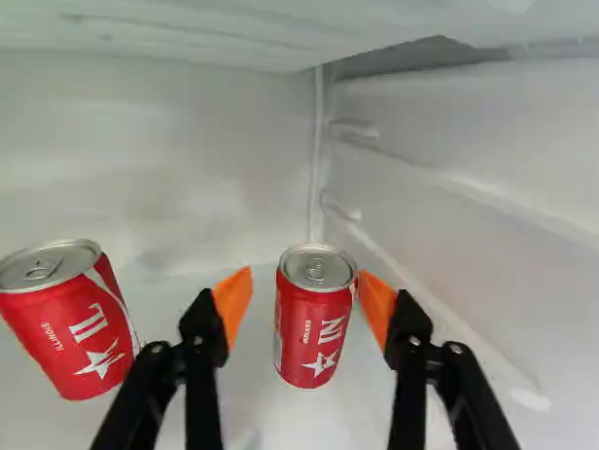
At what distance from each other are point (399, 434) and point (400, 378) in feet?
0.08

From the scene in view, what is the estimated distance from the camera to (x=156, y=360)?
10.8 centimetres

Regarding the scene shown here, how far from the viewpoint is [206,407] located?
0.09m

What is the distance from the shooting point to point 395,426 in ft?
0.26

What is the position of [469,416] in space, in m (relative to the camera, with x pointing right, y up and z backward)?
(0.066, -0.074, -0.083)

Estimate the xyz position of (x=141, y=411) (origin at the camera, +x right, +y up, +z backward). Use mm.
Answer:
(-62, -73, -88)

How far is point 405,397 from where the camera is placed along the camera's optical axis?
0.290ft

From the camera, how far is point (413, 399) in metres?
0.09

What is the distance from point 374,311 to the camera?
0.15m

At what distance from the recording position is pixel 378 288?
0.16m

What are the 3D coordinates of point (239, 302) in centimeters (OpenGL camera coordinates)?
(-4.1, -5.3, -15.9)

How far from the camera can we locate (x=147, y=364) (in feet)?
0.35

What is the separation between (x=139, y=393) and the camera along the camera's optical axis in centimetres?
9.2
